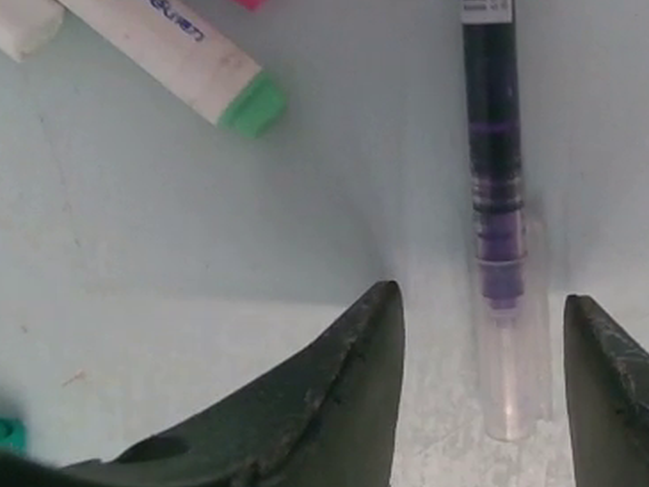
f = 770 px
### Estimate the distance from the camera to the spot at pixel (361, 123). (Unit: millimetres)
144 mm from the camera.

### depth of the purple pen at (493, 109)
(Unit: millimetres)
It's 133 mm away.

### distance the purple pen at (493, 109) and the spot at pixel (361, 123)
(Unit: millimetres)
Just about 25 mm.

